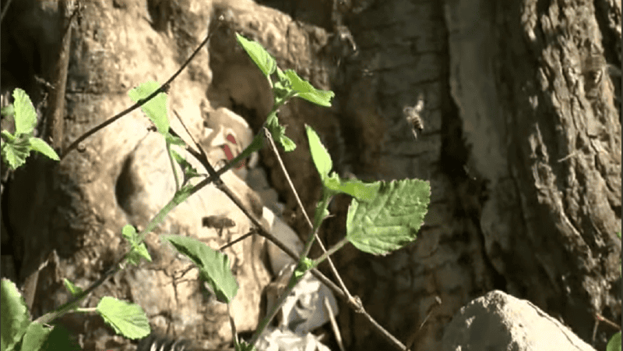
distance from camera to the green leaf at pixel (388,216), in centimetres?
About 39 centimetres from the camera.
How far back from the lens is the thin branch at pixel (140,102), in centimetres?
Its depth is about 43 centimetres.
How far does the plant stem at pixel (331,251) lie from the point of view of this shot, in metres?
The plant stem at pixel (331,251) sits about 0.39 metres away.
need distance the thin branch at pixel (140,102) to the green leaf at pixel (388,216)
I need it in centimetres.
Roughly 11 centimetres in a straight line.
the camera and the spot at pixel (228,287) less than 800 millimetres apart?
Yes
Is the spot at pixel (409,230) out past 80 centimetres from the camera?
No
